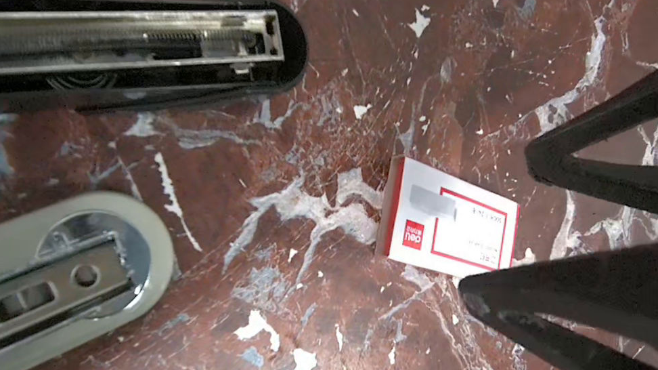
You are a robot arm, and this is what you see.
- need width of the box
A) 3.8 cm
B) 10.1 cm
C) 6.2 cm
- A) 3.8 cm
- What is the distance between the camera and the box?
A) 40.2 cm
B) 9.5 cm
C) 19.6 cm
- C) 19.6 cm
